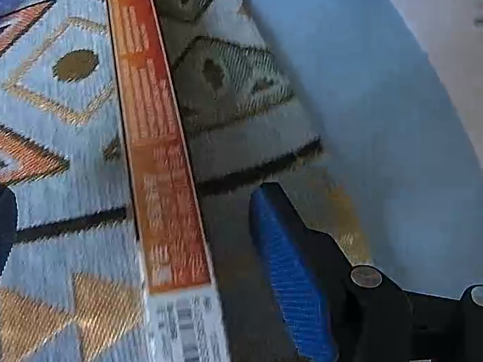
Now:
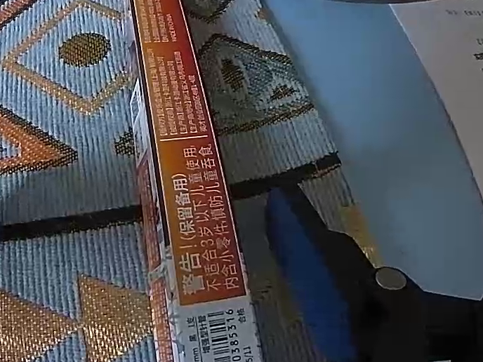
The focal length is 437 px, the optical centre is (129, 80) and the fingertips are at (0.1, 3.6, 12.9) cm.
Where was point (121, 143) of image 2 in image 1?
[109, 149]
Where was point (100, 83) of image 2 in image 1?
[90, 96]
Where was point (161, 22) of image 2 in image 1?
[136, 33]
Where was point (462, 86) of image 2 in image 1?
[459, 55]
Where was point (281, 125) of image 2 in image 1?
[261, 117]
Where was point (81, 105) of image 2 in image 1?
[73, 118]
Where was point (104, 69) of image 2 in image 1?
[93, 82]
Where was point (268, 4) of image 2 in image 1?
[250, 0]
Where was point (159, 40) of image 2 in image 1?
[133, 50]
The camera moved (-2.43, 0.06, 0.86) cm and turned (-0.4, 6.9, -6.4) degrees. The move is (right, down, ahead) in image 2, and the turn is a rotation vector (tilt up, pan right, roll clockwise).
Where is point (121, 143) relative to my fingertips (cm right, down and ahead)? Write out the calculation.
In image 1: (109, 149)
Lens distortion: small
Without the rotation = (109, 149) rotated by (0.4, -6.9, 6.4) degrees = (48, 141)
Shift in x = 48 − 121 = -73 px
Pixels from centre = 48 − 129 = -81 px
Depth = (focal length × move right − pixels from centre × move ahead) ÷ shift = (437 × (-2.43) − (-81) × 0.86) ÷ (-73) = (-1061.91 − (-69.66)) ÷ (-73) = -992.25 ÷ (-73) = 13.6 cm
Right of the camera = (x − centre x) × depth ÷ focal length = (121 − 129) × 13.6 ÷ 437 = -0.2 cm
Down from the camera = (y − centre y) × depth ÷ focal length = (143 − 80) × 13.6 ÷ 437 = 2.0 cm
From the fingertips = (right, down, depth) − fingertips = (-0.2, 2.0, 13.6) − (0.1, 3.6, 12.9) = (-0.3, -1.6, 0.7) cm
Is that point where the fingertips would close? maybe
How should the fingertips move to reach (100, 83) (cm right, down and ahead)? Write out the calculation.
In image 1: (90, 96)
Lens distortion: small
Without the rotation = (90, 96) rotated by (0.4, -6.9, 6.4) degrees = (35, 86)
Shift in x = 35 − 100 = -65 px
Pixels from centre = 35 − 129 = -94 px
Depth = (focal length × move right − pixels from centre × move ahead) ÷ shift = (437 × (-2.43) − (-94) × 0.86) ÷ (-65) = (-1061.91 − (-80.84)) ÷ (-65) = -981.07 ÷ (-65) = 15.1 cm
Right of the camera = (x − centre x) × depth ÷ focal length = (100 − 129) × 15.1 ÷ 437 = -1.0 cm
Down from the camera = (y − centre y) × depth ÷ focal length = (83 − 80) × 15.1 ÷ 437 = 0.1 cm
From the fingertips = (right, down, depth) − fingertips = (-1.0, 0.1, 15.1) − (0.1, 3.6, 12.9) = (-1.1, -3.5, 2.2) cm
Is that point where the fingertips would close? no
